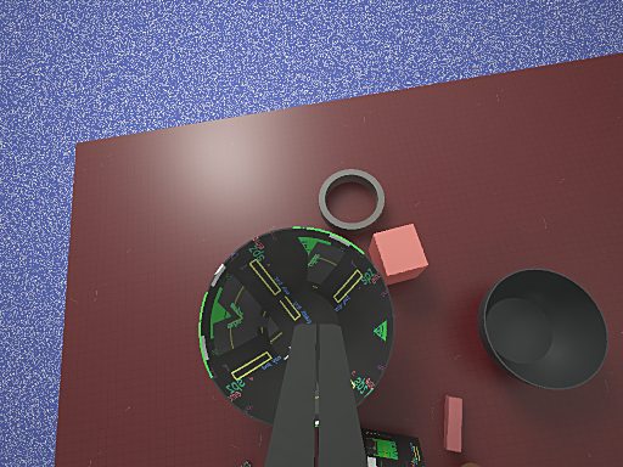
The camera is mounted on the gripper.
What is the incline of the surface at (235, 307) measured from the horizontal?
59 degrees
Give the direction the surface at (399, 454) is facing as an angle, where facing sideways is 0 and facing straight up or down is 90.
24 degrees
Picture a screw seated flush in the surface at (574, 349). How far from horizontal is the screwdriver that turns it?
26 degrees
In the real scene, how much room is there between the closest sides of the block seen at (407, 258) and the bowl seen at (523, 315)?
8 cm
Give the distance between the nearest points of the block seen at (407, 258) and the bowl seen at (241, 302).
2 cm
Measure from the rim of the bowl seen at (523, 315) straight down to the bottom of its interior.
6 cm
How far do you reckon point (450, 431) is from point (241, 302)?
29 cm
